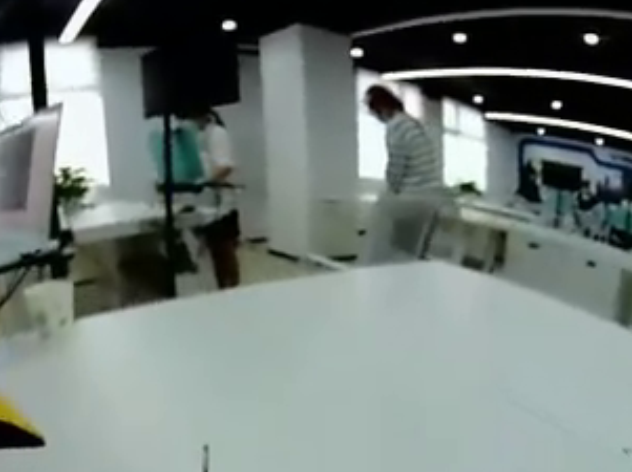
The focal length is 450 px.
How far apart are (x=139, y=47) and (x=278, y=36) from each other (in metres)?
1.463

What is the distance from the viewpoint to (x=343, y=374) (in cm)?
47.9

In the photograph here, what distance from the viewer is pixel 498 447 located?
357 mm

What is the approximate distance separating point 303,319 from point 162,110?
1.521 metres

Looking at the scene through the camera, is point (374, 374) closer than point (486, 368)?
Yes

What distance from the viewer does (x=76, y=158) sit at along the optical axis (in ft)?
13.144

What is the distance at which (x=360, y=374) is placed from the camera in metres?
0.483

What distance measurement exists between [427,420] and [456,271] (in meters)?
0.728

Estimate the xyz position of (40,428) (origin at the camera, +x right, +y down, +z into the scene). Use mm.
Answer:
(-248, 168, 318)

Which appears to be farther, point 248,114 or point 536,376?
point 248,114

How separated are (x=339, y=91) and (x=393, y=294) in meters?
4.018

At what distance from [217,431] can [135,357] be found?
0.628ft

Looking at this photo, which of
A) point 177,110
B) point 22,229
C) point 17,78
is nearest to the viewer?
point 22,229

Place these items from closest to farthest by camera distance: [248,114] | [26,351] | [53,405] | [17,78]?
[53,405], [26,351], [17,78], [248,114]

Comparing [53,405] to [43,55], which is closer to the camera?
[53,405]

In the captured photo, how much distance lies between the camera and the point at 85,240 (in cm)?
184.3

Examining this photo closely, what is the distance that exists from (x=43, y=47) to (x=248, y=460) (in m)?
0.823

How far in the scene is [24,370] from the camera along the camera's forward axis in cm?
42.7

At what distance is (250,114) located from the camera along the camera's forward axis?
5039mm

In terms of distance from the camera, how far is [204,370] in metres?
0.463

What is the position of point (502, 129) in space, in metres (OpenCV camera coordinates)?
(2.862, -1.773, 6.238)

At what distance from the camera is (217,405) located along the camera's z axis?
390mm

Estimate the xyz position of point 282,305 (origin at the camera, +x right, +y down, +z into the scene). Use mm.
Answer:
(-54, 112, 709)
